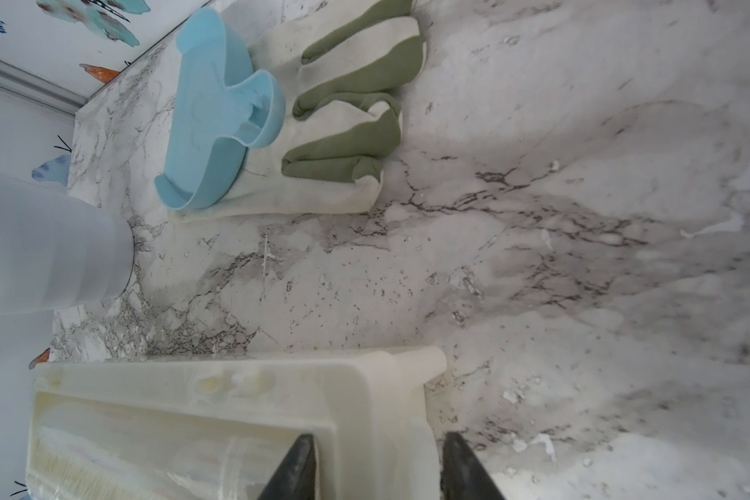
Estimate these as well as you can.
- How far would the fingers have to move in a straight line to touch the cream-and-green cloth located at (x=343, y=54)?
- 196 mm
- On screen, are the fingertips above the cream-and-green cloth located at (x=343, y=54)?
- no
